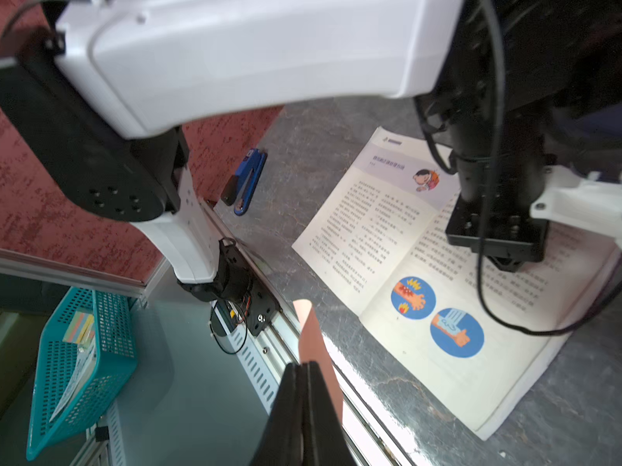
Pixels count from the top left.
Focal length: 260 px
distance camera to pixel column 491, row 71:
5.7 inches
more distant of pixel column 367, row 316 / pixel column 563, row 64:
Pixel column 367, row 316
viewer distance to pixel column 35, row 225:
20.6 inches
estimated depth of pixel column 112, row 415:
23.8 inches
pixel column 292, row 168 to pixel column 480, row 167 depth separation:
14.7 inches
